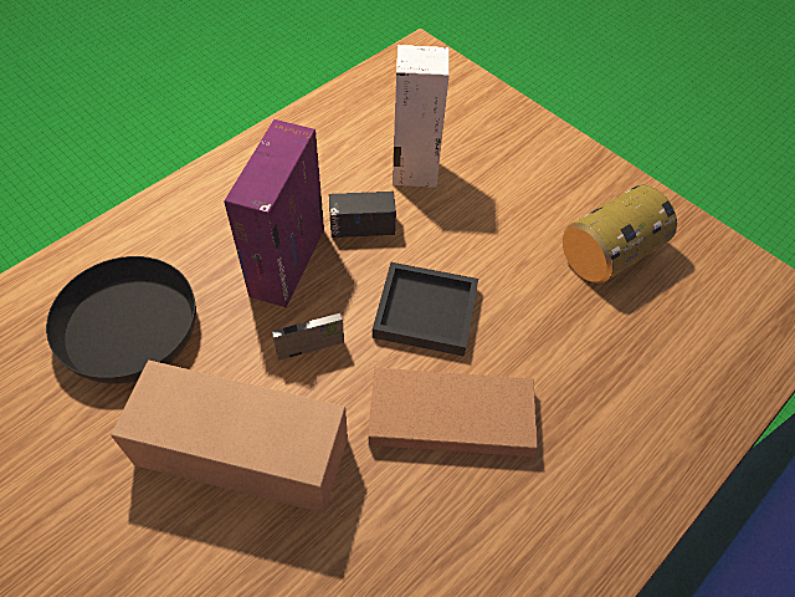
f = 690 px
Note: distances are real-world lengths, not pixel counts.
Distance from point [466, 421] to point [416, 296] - 161 mm
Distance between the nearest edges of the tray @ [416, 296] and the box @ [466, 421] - 32 mm
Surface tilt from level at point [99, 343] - 0 deg
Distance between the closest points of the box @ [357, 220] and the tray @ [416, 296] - 53 mm
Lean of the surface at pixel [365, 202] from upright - 90 deg
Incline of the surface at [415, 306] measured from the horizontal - 0 deg
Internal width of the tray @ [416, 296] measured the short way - 76 mm
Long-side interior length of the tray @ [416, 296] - 86 mm
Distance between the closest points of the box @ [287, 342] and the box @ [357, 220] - 134 mm
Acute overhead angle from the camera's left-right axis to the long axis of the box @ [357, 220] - 5 deg
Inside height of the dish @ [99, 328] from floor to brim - 28 mm
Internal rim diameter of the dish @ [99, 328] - 145 mm
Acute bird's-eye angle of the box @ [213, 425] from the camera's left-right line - 13 deg
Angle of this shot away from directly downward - 34 deg
